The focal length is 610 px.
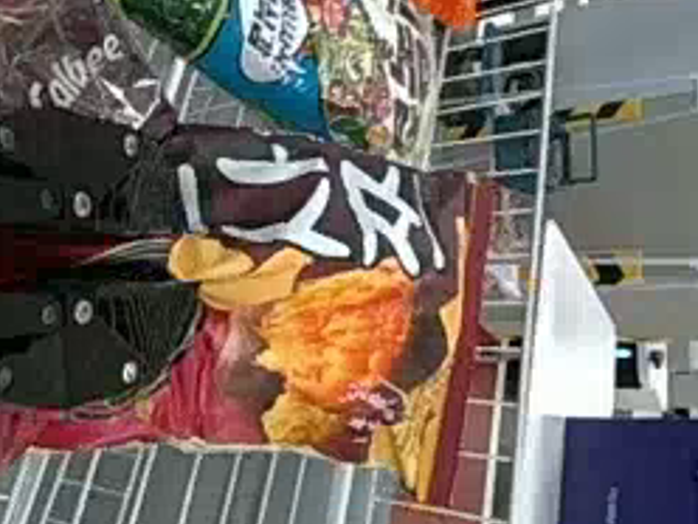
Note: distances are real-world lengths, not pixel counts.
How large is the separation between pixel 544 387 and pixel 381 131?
33.64 inches

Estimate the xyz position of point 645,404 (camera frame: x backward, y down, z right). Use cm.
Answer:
(-305.2, 73.6, 153.6)

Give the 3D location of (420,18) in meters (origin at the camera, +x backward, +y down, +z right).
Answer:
(-0.363, -0.147, 0.043)

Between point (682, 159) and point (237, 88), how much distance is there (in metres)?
2.127

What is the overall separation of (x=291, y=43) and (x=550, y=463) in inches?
38.59

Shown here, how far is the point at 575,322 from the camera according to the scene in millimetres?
1223

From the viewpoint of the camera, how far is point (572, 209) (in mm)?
2185

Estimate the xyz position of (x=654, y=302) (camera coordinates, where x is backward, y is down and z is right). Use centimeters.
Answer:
(-217.0, 15.1, 112.6)

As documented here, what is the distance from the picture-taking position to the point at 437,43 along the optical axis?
0.394 meters

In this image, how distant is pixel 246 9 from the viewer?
229mm

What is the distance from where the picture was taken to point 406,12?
13.37 inches

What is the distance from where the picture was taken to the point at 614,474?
1012 mm

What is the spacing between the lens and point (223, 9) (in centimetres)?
22.2

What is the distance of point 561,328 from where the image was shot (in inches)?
45.07

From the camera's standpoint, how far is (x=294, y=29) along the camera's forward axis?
250mm

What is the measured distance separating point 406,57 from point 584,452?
0.941 metres

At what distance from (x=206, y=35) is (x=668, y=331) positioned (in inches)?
99.79
